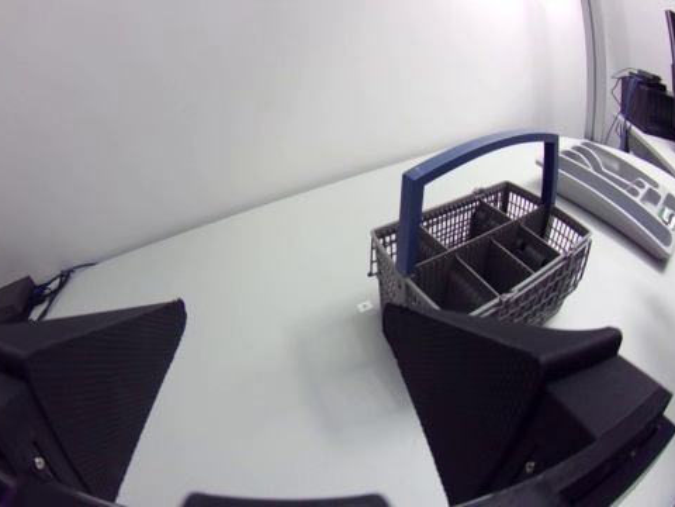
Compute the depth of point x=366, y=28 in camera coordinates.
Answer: Approximately 57.1cm.
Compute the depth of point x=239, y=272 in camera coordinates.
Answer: Approximately 50.4cm.
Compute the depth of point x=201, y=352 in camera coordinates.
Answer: Approximately 37.6cm.
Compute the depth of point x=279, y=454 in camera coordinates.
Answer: Approximately 26.4cm.
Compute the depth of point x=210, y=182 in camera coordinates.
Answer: Approximately 62.5cm.
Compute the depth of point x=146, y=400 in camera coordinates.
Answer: Approximately 6.9cm.
